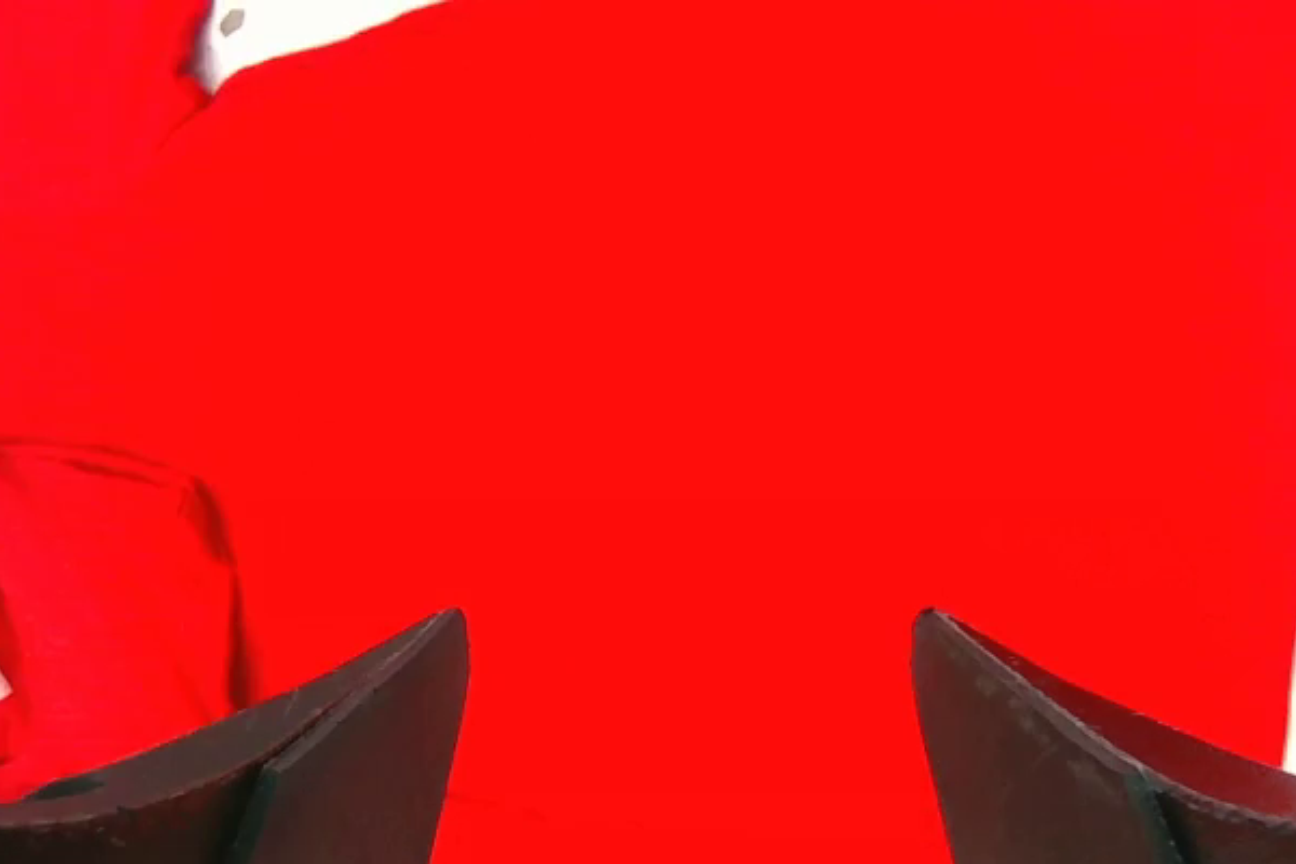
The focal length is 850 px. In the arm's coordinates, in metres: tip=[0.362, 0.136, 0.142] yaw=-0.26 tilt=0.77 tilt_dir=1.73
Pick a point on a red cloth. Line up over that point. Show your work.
Red cloth: at (700, 340)
Going straight down, the gripper lands at: (840, 521)
Gap right in the image ≈ -0.045 m
Gap up in the image ≈ 0.055 m
Image right, in the arm's axes = (cos(yaw), sin(yaw)) = (cos(-0.26), sin(-0.26)) = (0.966, -0.257)
Image up, in the arm's axes = (-sin(yaw), cos(yaw)) = (0.257, 0.966)
Move = gap right · image right + gap up · image up = -0.045 · (0.966, -0.257) + 0.055 · (0.257, 0.966) = (-0.029, 0.065) m
Goal = tip + move = (0.362, 0.136) + (-0.029, 0.065) = (0.333, 0.201) m
Distance to move = √((-0.029)² + 0.065²) = 0.071 m
Already lined up (within 0.02 m)? 0.071 ≥ 0.02, so no
